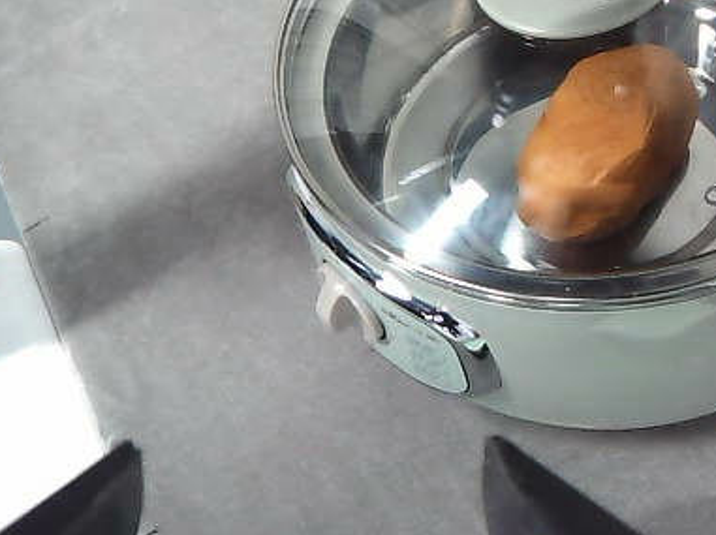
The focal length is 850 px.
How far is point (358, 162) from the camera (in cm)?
35.9
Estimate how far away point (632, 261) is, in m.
0.368
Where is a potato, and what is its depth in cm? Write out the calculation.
Pixel: (604, 152)
Edges: (555, 239), (665, 46)
Span in pixels = sqrt((665 - 555)^2 + (239 - 46)^2) = 222 px
True span: about 9.0 cm
Depth = focal length * true span / span in pixels = 850 * 9.0 / 222 = 34.5 cm
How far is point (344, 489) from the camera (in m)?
0.398
